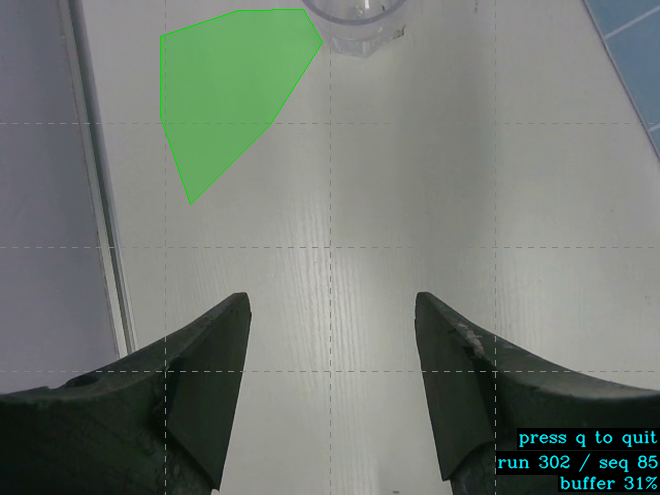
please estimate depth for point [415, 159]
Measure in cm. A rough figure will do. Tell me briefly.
34 cm.
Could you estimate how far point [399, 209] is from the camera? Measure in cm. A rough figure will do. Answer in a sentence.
The depth is 35 cm.
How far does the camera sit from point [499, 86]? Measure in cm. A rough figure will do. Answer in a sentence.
I'd estimate 33 cm.
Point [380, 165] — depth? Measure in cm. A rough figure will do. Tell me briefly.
34 cm or so.
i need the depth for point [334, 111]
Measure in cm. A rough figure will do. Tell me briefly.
Somewhere near 34 cm.
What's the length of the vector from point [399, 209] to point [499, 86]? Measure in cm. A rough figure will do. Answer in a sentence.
That's roughly 13 cm.
